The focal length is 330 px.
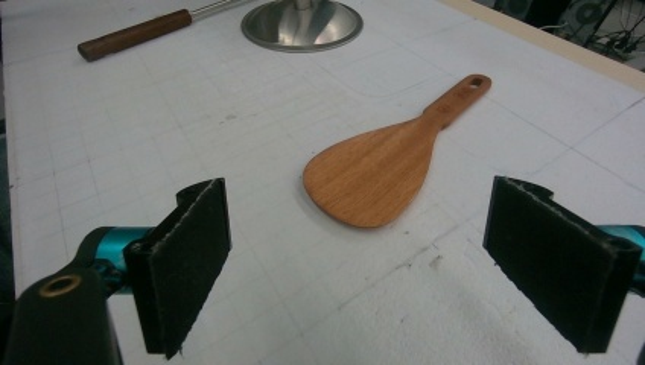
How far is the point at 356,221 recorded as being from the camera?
205 mm

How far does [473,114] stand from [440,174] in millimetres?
84

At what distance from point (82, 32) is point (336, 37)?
0.30 metres

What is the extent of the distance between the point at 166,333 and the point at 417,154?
0.693ft

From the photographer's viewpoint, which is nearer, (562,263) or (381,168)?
(562,263)

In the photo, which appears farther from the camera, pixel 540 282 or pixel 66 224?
pixel 66 224

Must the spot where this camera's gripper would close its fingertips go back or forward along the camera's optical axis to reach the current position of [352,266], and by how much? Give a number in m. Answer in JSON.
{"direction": "forward", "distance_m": 0.082}

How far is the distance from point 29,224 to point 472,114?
0.34 metres

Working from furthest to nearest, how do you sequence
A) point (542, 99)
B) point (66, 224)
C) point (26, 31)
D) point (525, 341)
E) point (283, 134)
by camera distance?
point (26, 31) → point (542, 99) → point (283, 134) → point (66, 224) → point (525, 341)

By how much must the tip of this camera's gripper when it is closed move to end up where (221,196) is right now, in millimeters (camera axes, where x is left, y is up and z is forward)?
(39, 2, -14)

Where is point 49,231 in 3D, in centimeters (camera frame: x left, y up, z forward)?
(17.5, -3.2, 21.0)

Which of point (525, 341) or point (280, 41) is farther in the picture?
point (280, 41)

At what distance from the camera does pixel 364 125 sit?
0.28 metres

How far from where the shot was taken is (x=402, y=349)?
165mm

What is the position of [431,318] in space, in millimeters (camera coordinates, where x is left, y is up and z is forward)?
(-58, -73, 175)

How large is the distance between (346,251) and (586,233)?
0.474ft

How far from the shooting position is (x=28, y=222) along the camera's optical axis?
215mm

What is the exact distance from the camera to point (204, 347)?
165 millimetres

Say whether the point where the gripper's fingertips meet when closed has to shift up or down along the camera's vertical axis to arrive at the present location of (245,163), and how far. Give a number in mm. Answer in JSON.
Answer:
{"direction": "up", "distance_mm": 20}

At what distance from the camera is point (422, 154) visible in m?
0.24

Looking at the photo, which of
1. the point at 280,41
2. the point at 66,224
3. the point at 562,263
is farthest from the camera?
the point at 280,41

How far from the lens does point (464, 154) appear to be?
255 millimetres

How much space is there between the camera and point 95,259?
0.07 m

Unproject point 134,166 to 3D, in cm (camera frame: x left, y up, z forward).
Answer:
(14.1, 1.2, 24.7)

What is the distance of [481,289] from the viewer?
185mm

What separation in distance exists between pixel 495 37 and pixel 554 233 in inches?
15.29

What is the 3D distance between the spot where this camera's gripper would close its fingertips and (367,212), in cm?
10.0
